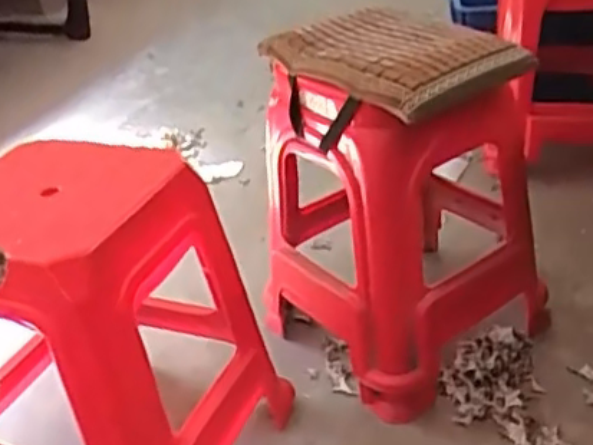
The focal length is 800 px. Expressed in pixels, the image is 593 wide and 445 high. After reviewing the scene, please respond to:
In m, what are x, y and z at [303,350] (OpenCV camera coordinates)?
(0.013, 0.232, 1.441)

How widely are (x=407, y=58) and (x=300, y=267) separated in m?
0.411

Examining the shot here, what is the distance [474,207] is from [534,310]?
0.218 m

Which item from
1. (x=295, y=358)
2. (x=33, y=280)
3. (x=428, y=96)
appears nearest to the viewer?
(x=33, y=280)

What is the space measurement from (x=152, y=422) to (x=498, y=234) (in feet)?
2.567

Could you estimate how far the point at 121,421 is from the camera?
1004mm

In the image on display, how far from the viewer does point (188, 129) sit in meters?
2.402

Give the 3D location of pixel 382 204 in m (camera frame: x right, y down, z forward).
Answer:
(0.131, -0.027, 1.211)

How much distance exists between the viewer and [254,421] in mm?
1292

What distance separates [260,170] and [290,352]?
0.673 meters

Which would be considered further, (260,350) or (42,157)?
(260,350)

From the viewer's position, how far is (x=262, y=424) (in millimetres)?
1296

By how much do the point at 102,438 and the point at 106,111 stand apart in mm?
1882

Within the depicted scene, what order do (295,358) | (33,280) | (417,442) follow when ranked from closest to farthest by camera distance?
(33,280) → (417,442) → (295,358)

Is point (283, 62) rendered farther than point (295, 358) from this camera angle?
No

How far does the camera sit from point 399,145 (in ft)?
3.787

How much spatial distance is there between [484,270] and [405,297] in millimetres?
148

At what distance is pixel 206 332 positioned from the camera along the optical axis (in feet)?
4.447

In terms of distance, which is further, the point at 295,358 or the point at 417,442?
the point at 295,358

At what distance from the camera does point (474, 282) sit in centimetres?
127.6

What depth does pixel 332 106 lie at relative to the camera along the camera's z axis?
119.7 centimetres

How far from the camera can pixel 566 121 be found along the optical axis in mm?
1799

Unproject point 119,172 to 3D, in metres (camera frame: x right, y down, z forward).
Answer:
(-0.230, -0.065, 1.057)
